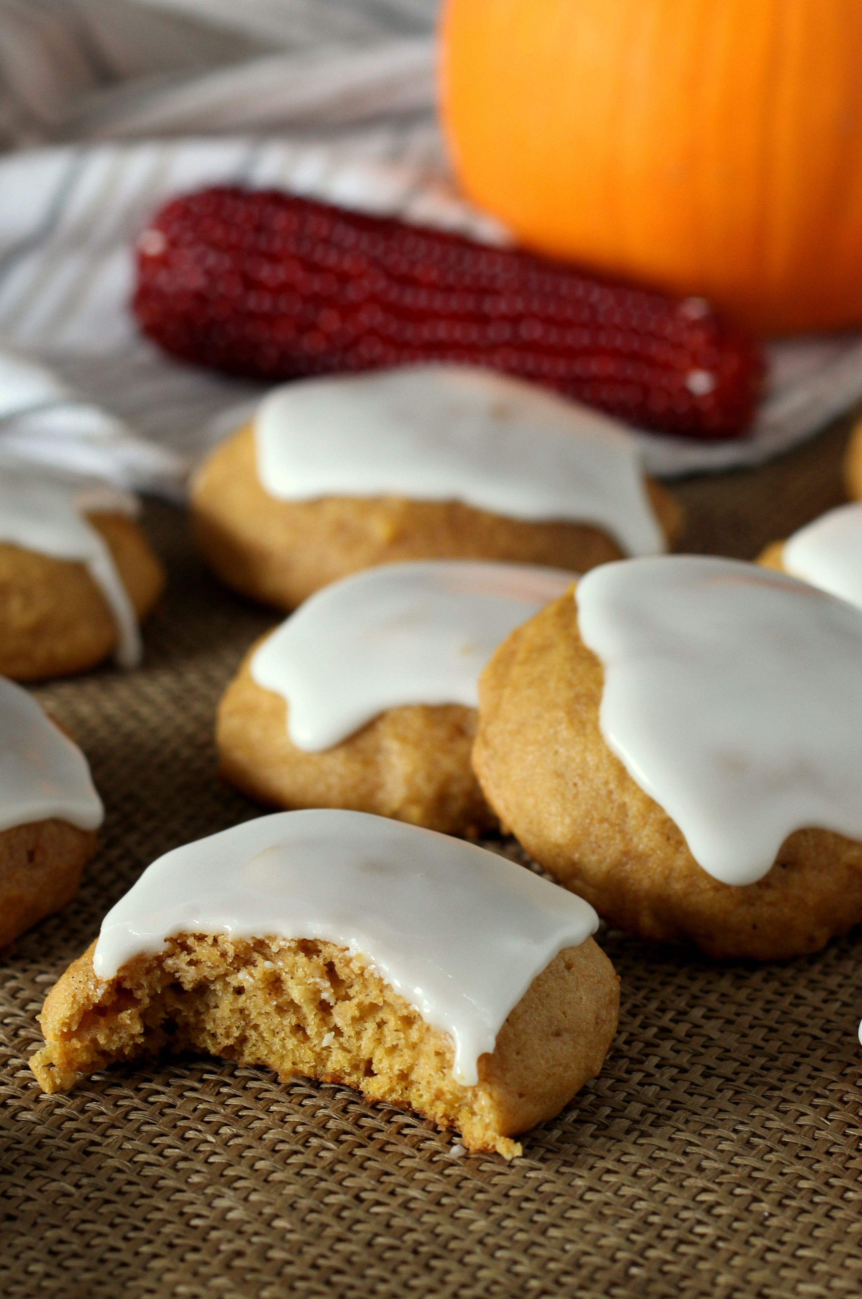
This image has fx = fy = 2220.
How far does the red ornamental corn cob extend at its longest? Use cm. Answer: 11.5 cm
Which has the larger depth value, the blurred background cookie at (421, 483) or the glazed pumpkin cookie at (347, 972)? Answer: The blurred background cookie
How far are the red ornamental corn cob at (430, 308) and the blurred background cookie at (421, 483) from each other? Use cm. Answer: 7.5 cm
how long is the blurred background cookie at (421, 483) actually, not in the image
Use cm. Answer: 7.3 cm
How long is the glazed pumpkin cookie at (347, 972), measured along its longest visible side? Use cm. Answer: 5.9 cm
